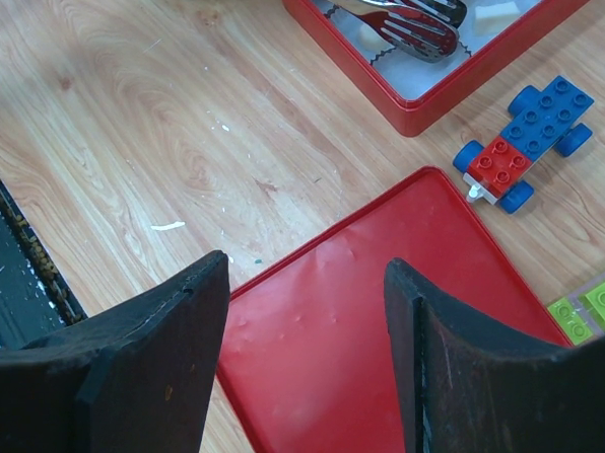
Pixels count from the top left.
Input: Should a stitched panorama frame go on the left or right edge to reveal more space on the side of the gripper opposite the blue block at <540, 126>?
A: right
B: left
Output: B
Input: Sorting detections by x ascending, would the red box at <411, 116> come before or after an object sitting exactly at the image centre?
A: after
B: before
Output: A
